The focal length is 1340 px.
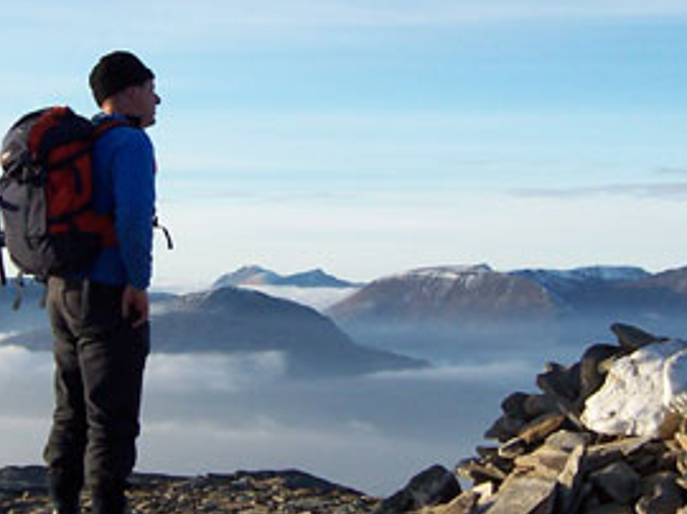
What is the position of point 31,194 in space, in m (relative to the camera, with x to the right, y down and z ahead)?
(-2.40, -0.48, 10.36)

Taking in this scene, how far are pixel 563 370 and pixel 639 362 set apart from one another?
1.63m

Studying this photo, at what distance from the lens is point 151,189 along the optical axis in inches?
401

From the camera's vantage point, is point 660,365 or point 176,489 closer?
point 660,365

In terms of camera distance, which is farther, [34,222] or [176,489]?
[176,489]

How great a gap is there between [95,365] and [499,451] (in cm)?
340

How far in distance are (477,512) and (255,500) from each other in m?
6.87

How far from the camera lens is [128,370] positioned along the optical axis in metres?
10.6

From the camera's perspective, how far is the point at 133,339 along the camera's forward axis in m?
10.5

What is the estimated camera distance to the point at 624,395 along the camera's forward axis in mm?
10472

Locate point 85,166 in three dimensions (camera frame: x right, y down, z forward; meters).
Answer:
(-1.98, -0.70, 10.32)

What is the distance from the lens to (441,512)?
1027cm

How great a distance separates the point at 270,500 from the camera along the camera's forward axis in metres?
16.6

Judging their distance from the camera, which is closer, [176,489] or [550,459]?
[550,459]

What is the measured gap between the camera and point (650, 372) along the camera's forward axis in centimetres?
1038

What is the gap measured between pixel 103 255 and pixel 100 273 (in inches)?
5.5

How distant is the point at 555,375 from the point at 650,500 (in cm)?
283

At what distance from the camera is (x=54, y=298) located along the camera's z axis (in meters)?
10.8

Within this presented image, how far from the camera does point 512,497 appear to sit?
9826 mm

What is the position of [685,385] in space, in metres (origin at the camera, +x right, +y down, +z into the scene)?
(2.56, 0.96, 10.02)

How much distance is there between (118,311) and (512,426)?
3627 mm
